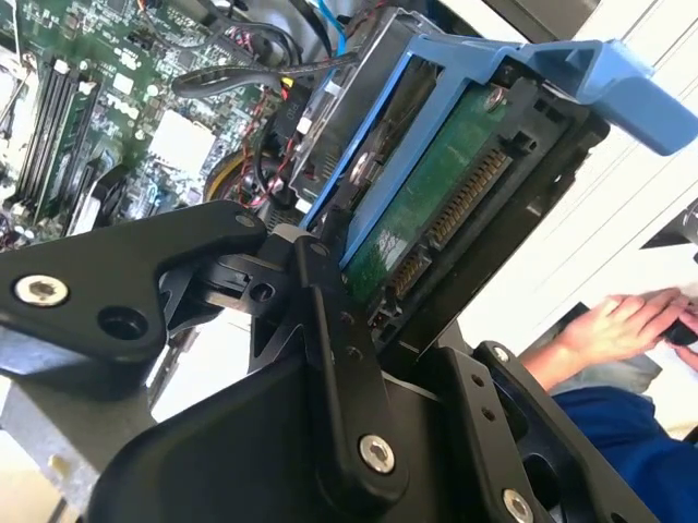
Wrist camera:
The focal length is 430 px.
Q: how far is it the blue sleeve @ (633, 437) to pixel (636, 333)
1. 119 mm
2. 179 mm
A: 2
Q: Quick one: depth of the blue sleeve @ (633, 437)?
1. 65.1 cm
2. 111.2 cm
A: 1
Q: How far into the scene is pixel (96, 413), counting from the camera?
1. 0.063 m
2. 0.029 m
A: 1
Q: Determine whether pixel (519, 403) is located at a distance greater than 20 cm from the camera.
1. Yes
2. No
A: 2
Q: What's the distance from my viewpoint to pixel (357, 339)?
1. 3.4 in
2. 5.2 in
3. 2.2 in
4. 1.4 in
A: 1
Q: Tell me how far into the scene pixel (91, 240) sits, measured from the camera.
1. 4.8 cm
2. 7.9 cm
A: 2
